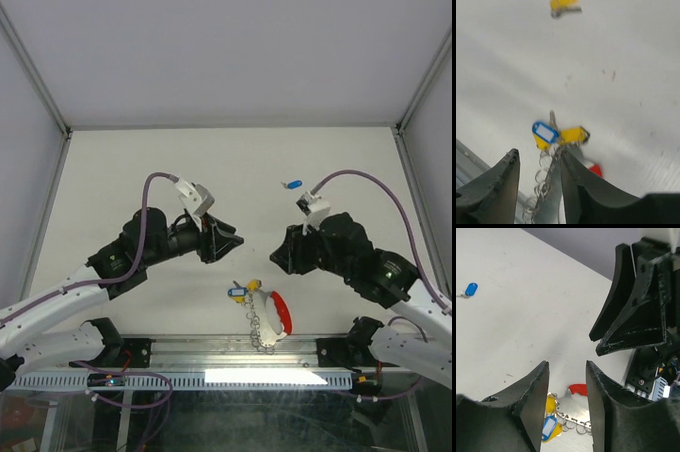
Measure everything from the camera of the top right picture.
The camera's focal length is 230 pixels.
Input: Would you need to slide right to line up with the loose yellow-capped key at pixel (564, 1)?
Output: Yes
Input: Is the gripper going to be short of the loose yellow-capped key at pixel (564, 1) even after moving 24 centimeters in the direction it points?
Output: Yes
